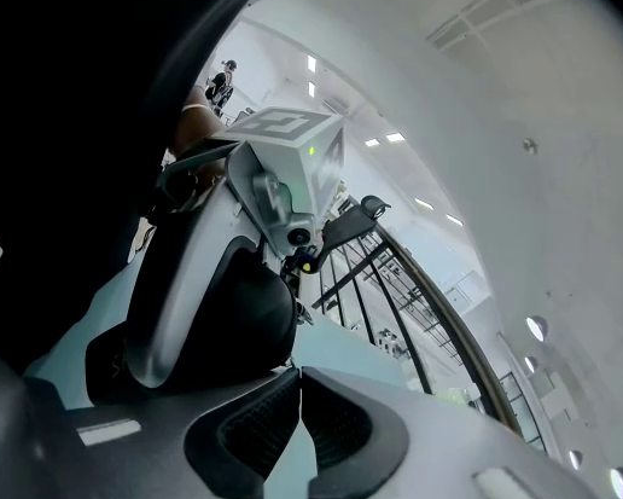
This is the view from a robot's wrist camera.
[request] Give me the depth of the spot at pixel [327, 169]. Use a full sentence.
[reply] The range from the camera to the spot at pixel [327, 169] is 0.5 feet.
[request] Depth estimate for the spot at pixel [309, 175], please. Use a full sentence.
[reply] The estimated depth of the spot at pixel [309, 175] from the camera is 0.4 feet.
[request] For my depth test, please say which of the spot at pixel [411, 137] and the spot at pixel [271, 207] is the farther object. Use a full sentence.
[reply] Between the spot at pixel [411, 137] and the spot at pixel [271, 207], the greater distance from the camera belongs to the spot at pixel [411, 137].
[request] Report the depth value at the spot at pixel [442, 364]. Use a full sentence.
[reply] The camera sees the spot at pixel [442, 364] at a depth of 14.2 feet.
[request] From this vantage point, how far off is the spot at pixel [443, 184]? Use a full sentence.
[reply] The distance from the camera to the spot at pixel [443, 184] is 8.7 feet.
